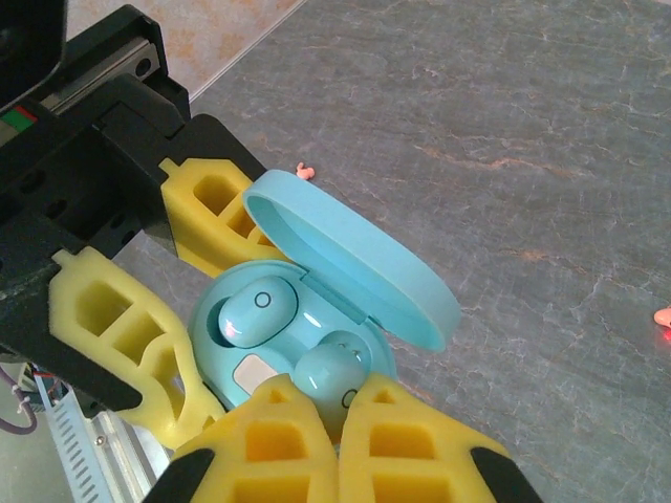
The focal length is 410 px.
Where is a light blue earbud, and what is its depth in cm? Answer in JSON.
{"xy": [259, 311], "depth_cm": 10.4}
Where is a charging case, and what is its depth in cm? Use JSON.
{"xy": [360, 283], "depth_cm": 11.6}
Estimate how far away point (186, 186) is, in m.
0.108
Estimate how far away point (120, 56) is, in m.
0.115
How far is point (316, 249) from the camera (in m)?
0.117
